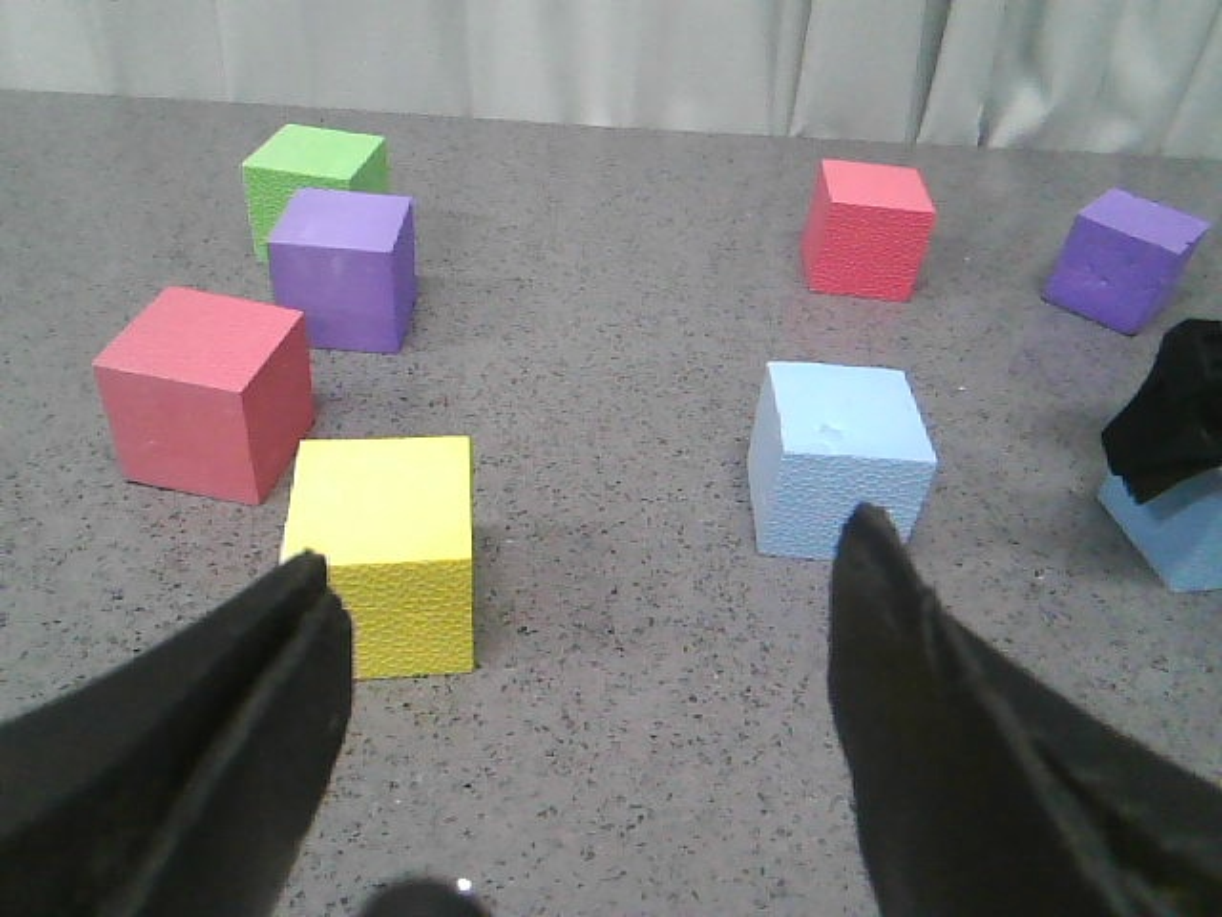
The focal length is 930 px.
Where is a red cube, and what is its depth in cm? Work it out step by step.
Position in the image: (205, 390)
Edge pixels: (94, 372), (311, 414)
Size in pixels = √((311 − 94)² + (414 − 372)²) = 221 px
Real size ≈ 9.0 cm
Depth = focal length × real size ÷ size in pixels = 930 × 9.0 ÷ 221 = 37.9 cm
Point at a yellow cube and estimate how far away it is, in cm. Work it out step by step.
Position in the image: (375, 505)
Edge pixels: (377, 440), (377, 677)
Size in pixels = 677 − 440 = 237 px
Real size ≈ 8.3 cm
Depth = focal length × real size ÷ size in pixels = 930 × 8.3 ÷ 237 = 32.6 cm
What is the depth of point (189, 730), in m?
0.078
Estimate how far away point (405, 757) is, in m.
0.311
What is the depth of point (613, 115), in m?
0.760
